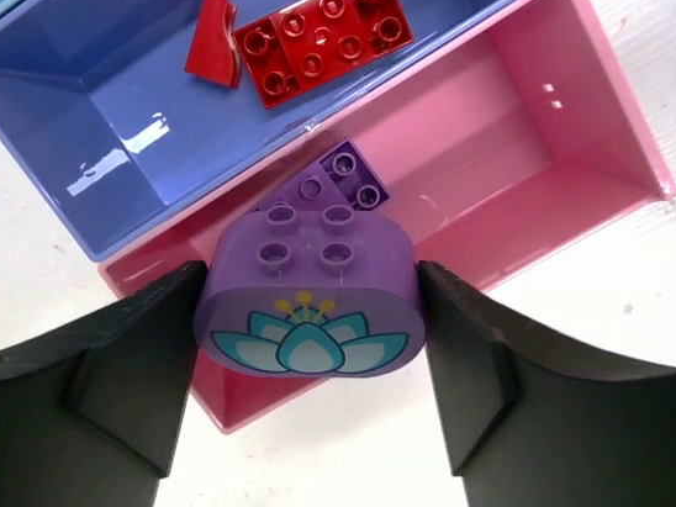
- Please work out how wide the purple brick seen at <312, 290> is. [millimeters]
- 57 millimeters
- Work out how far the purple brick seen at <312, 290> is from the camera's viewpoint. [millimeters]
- 122 millimeters
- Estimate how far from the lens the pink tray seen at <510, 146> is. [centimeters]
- 20.9 centimeters
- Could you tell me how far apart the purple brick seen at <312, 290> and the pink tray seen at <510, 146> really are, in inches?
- 5.1 inches
